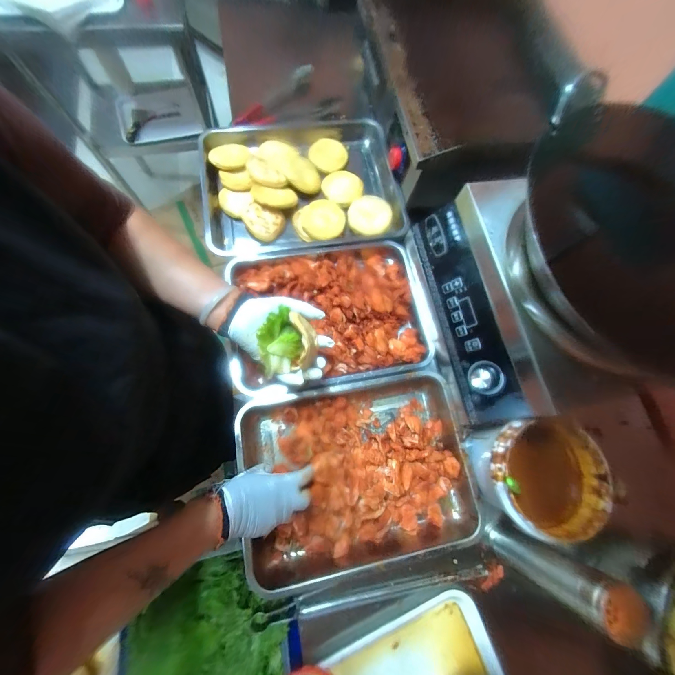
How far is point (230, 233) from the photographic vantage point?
665mm

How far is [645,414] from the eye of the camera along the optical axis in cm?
70.6

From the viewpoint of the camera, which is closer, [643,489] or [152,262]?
[152,262]

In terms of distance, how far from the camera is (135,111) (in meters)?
1.592

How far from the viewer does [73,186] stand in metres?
0.279

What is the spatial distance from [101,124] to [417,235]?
2001 mm

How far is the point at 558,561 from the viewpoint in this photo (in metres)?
0.425

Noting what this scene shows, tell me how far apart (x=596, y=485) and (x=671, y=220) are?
68.8 cm

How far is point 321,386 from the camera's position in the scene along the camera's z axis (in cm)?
53.8

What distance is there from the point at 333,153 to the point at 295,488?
868mm

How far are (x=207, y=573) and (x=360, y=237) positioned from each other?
2.439ft

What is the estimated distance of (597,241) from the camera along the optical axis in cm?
84.2

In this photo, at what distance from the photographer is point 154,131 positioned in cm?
154.9

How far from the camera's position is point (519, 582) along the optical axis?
725 millimetres

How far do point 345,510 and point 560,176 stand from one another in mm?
886

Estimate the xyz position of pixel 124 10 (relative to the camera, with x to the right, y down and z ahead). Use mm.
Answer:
(-787, -1210, 1057)

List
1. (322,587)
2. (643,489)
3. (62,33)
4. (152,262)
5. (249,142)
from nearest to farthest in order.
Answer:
(152,262) < (322,587) < (643,489) < (249,142) < (62,33)

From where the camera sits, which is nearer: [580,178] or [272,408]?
[272,408]

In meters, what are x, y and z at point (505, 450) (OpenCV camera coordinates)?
(0.262, 0.177, 0.445)

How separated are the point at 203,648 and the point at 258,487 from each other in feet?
1.070

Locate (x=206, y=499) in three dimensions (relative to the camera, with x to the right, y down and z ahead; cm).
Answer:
(-17.4, 21.6, 38.0)

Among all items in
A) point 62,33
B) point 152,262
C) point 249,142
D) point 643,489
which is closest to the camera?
point 152,262

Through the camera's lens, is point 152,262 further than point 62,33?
No
